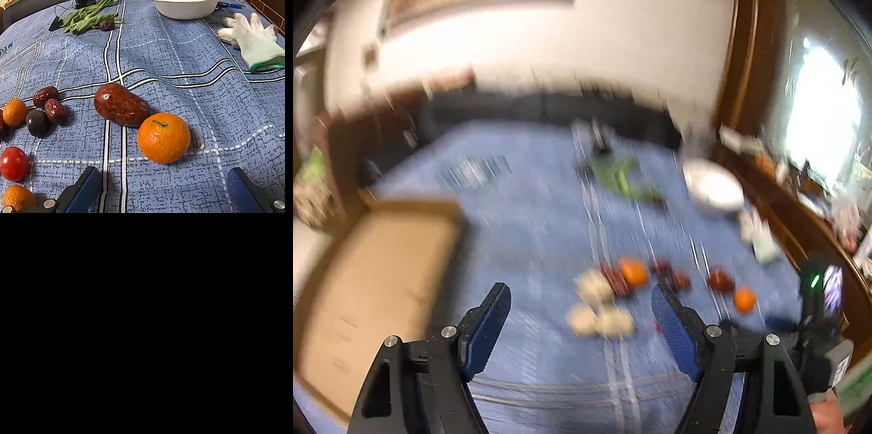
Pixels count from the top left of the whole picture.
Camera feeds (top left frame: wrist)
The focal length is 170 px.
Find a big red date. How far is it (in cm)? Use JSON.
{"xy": [120, 104], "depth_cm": 12.3}
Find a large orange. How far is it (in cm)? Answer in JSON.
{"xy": [163, 138], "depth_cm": 10.2}
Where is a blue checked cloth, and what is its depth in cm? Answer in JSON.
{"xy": [192, 85], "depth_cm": 16.4}
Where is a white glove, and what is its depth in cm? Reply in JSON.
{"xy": [256, 41], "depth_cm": 18.0}
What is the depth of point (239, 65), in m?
0.185
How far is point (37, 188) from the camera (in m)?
0.102
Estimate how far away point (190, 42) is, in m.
0.209
